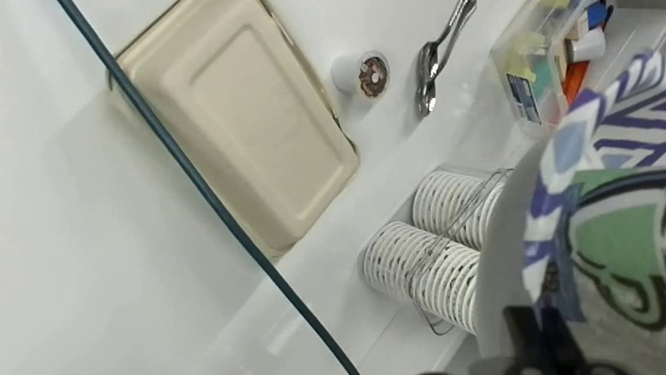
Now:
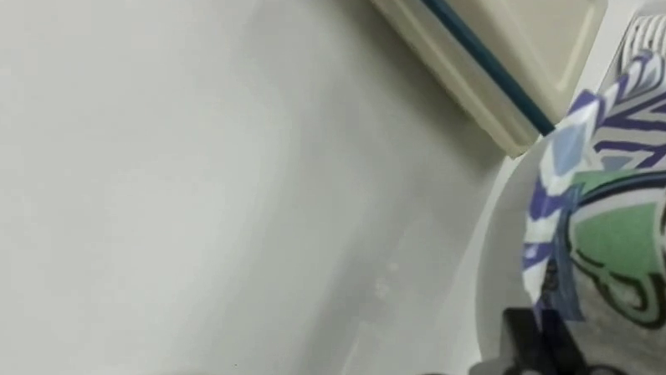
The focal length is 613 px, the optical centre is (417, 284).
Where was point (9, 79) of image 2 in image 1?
out of view
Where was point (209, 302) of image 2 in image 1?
out of view
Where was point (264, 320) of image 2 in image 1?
[29, 322]
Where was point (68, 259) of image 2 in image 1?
out of view
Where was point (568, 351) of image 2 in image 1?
on the gripper
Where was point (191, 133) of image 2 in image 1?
out of view
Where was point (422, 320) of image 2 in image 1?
[182, 350]
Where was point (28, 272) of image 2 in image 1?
out of view
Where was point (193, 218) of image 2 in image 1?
out of view
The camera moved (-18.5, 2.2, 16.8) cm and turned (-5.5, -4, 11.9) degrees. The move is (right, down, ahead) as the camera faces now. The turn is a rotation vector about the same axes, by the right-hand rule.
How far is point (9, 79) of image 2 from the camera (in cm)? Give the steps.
Same point in image 1: out of view, so can't triangulate
Estimated depth ~ 24.3 cm
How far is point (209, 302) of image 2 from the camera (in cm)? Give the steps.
Same point in image 1: out of view, so can't triangulate
Estimated depth ~ 33.0 cm
